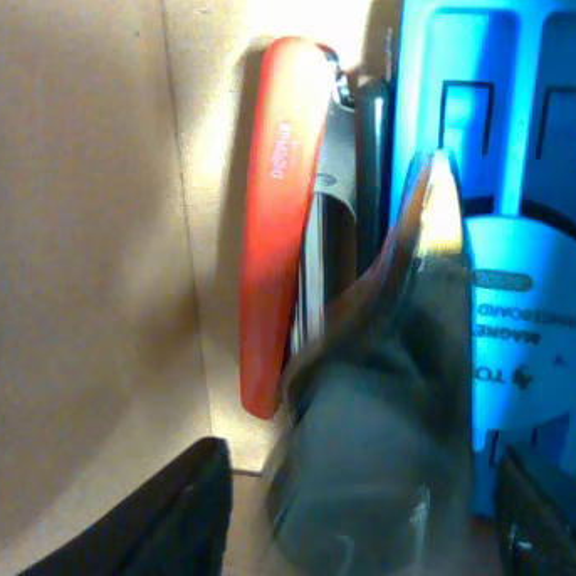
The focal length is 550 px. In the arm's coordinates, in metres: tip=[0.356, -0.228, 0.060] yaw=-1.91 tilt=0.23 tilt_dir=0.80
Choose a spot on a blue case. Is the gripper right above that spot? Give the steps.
Blue case: pixel (534, 61)
Spot straight below the gripper: (352, 467)
Error right in the picture: about 0.027 m
Error up in the picture: about 0.067 m
Picture right, in the arm's axes = (cos(yaw), sin(yaw)) = (cos(-1.91), sin(-1.91)) = (-0.333, -0.943)
Picture up, in the arm's axes = (-sin(yaw), cos(yaw)) = (0.943, -0.333)
Move = error right * picture right + error up * picture up = 0.027 * (-0.333, -0.943) + 0.067 * (0.943, -0.333) = (0.054, -0.048) m
New position = tip + move = (0.356, -0.228) + (0.054, -0.048) = (0.410, -0.276) m
Distance to move = sqrt(0.054^2 + (-0.048)^2) = 0.072 m
Lined up (within 0.02 m)? 0.072 >= 0.02, so no
